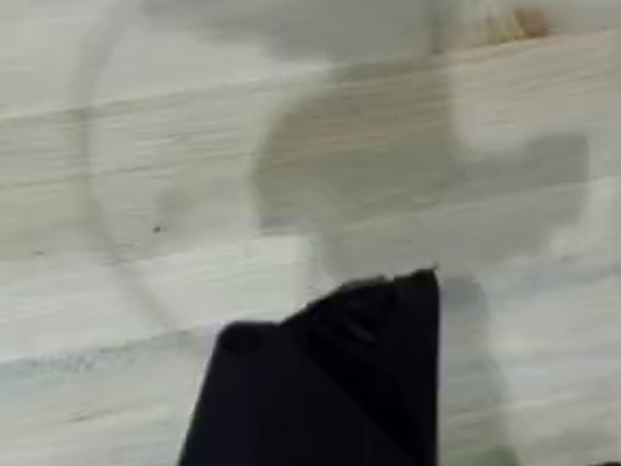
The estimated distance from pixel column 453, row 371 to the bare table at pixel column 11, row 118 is 29.9 cm.
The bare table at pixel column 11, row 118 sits 47.2 cm from the camera.
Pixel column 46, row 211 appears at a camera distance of 48.2 cm.
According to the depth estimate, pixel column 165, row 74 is 46.7 cm from the camera.
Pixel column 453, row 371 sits 50.1 cm from the camera.
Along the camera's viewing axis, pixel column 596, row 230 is 48.3 cm out.
